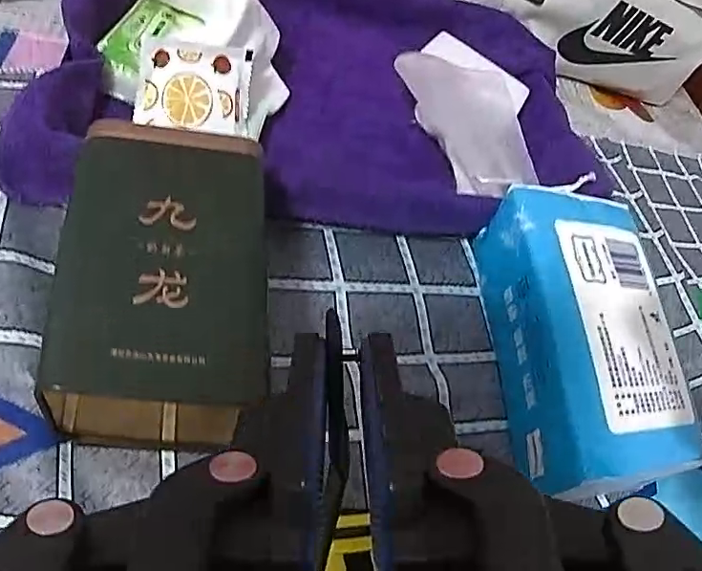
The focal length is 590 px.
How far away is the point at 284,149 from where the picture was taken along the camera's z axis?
0.323 m

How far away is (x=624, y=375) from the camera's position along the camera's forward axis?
0.822ft

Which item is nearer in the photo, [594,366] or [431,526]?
[431,526]

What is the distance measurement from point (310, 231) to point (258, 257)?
0.095 m

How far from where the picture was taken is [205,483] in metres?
0.078

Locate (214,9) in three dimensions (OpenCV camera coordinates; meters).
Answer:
(-0.077, -0.153, 0.297)

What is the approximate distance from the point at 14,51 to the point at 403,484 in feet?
1.140

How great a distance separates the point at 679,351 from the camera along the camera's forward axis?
1.151 feet

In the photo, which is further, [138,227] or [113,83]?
[113,83]

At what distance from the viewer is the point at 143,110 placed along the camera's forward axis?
0.275m

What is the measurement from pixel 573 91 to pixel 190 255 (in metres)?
0.429

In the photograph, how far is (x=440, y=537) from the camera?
0.076m

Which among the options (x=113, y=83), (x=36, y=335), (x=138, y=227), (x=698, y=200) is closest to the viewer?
(x=138, y=227)

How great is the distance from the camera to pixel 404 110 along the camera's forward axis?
0.380m

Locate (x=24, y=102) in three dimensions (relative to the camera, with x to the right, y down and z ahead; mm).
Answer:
(-154, -81, 236)

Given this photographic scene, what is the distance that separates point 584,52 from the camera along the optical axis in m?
0.462

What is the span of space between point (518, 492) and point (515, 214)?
0.758ft

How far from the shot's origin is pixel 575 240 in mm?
285

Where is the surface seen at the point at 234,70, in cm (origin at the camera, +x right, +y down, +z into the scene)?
(-6.2, -11.3, 29.3)

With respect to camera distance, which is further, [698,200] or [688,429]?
[698,200]

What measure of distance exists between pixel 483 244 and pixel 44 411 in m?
0.239

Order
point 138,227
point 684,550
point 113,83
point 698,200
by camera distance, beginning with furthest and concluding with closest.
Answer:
point 698,200 > point 113,83 > point 138,227 > point 684,550

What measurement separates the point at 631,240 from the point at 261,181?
0.678 ft
